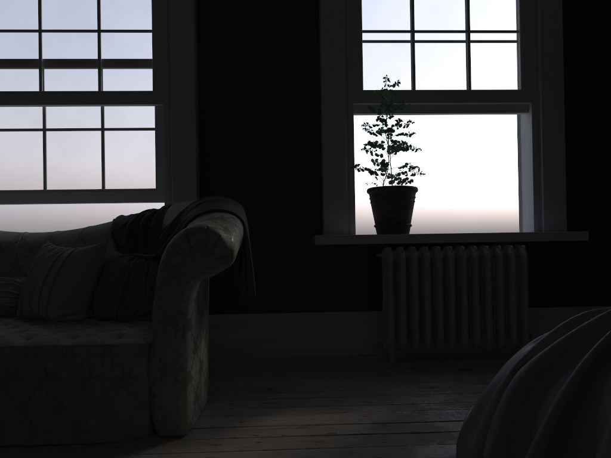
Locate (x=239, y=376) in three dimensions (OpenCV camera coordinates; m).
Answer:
(-0.43, 0.89, 3.44)

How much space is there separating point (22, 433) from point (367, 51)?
3304 millimetres

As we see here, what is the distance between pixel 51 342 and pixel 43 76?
2.40 meters

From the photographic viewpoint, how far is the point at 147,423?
7.70ft

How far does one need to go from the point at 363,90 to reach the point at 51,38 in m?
2.34

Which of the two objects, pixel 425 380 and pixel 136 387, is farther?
pixel 425 380

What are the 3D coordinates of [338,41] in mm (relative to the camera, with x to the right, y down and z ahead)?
(246, -1475, 3936)

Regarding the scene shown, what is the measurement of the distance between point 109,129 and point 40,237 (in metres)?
1.01

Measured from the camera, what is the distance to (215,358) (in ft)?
13.0

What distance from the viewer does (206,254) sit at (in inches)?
92.5

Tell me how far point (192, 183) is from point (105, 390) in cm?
188

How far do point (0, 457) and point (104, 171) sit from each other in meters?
2.29

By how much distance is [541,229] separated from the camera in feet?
13.2

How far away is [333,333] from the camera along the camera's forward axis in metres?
4.03

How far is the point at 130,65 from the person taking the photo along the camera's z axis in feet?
12.9

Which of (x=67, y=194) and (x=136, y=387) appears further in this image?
(x=67, y=194)

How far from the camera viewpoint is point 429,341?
369 centimetres

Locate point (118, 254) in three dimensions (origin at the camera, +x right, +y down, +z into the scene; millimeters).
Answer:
(-1090, 90, 3083)

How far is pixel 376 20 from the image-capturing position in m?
4.00

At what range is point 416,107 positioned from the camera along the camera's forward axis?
4040 mm

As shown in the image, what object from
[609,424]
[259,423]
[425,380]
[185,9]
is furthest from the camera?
[185,9]

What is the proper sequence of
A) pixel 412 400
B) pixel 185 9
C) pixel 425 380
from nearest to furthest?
pixel 412 400 → pixel 425 380 → pixel 185 9

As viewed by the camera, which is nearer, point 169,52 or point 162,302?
point 162,302
